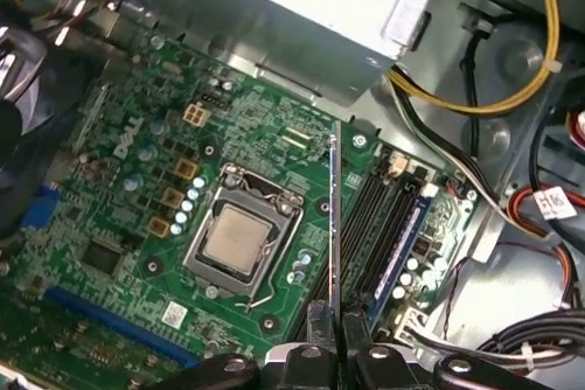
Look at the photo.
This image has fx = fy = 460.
Would the black fan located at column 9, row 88 lead if the square chip socket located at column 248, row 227 and the black fan got reeled in toward the camera together?
Answer: yes
Splitting the image with a vertical line between the square chip socket and the black fan, is the black fan in the right or left part?
Answer: left
If you cropped inward from the right edge of this photo, which would be cut off first, the square chip socket or the black fan?
Answer: the square chip socket
After exchanging the positions of the square chip socket and the black fan, would the camera see the black fan as the nearer of the two?
Answer: no
